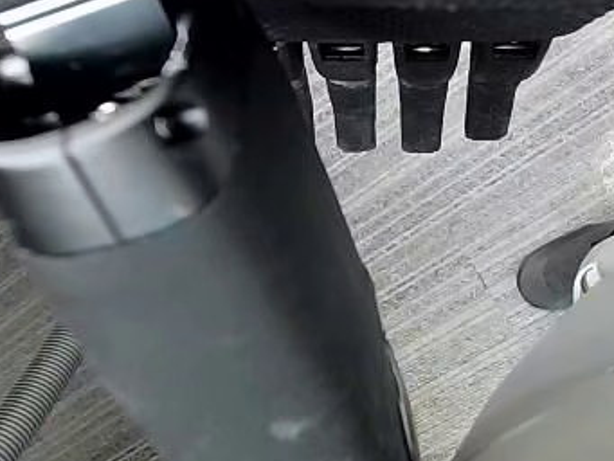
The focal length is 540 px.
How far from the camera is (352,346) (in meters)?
0.069

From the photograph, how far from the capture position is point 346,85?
14.6 cm

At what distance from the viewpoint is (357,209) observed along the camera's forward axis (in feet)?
2.113

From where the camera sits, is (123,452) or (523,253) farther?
(123,452)

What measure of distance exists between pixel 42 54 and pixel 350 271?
41mm

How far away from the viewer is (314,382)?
0.066m

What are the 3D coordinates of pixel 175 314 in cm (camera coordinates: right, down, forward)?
(-1.3, 0.8, 5.7)

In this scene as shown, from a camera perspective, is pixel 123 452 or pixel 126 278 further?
pixel 123 452

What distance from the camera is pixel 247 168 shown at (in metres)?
0.055

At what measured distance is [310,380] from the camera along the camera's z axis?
65 millimetres

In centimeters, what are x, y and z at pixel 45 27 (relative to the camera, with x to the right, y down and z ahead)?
(-2.5, -2.0, 5.5)

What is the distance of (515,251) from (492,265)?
3.0 centimetres

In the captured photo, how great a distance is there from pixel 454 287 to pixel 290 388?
56.0 centimetres

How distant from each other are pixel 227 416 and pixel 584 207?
0.560m

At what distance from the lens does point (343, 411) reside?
6.9 cm

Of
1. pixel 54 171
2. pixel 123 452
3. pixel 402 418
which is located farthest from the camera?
pixel 123 452

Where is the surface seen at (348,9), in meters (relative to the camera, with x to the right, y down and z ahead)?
(0.006, -0.035, 0.084)

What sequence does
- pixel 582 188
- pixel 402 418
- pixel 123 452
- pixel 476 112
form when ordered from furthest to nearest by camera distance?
1. pixel 123 452
2. pixel 582 188
3. pixel 476 112
4. pixel 402 418

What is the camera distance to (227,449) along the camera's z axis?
0.067 meters

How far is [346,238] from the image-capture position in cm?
7.1

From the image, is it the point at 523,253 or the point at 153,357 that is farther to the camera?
the point at 523,253

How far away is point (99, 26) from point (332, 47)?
7.5cm

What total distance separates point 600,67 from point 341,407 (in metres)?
0.581
